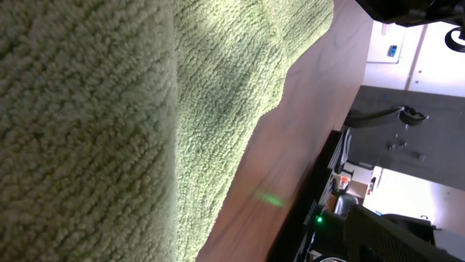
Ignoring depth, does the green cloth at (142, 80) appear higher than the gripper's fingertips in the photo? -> yes
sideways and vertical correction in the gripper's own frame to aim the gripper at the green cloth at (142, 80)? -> 3.0 cm to the left and 5.2 cm up
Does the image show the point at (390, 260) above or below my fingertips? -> below
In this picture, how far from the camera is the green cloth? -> 8.0 cm
